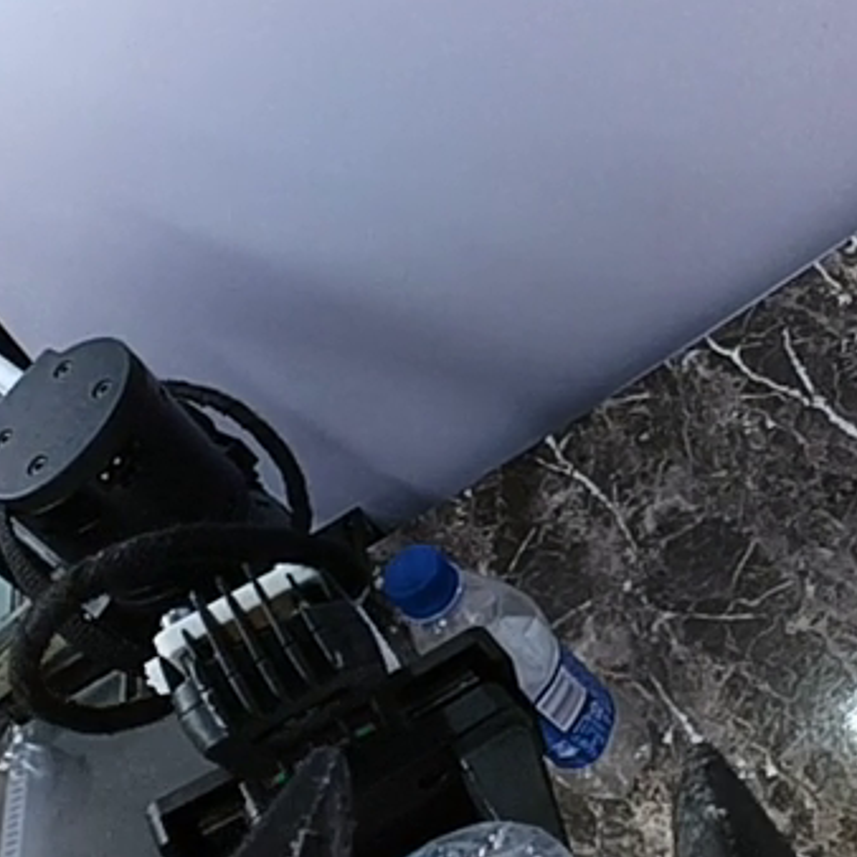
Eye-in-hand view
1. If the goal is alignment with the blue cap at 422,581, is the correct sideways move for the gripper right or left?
left
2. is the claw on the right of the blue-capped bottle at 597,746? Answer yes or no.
no
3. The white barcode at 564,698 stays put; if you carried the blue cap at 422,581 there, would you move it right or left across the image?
right
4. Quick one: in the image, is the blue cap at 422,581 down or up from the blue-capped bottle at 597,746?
up
